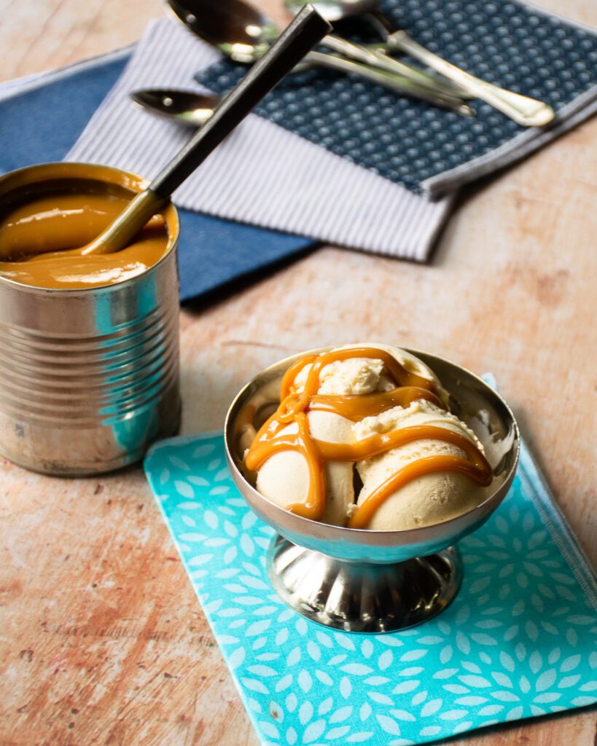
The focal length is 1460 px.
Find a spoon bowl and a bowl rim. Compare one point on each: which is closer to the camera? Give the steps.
Spoon bowl: at (178, 104), depth ~ 79.8 cm
Bowl rim: at (372, 532), depth ~ 50.2 cm
Compare the depths: 50.2 < 79.8
Answer: bowl rim
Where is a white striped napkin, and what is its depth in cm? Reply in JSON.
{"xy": [255, 164], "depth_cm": 78.4}
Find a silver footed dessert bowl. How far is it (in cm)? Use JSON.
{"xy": [370, 477], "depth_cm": 52.6}
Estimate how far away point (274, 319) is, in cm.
69.6
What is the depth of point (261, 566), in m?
0.568
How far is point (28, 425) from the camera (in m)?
0.586
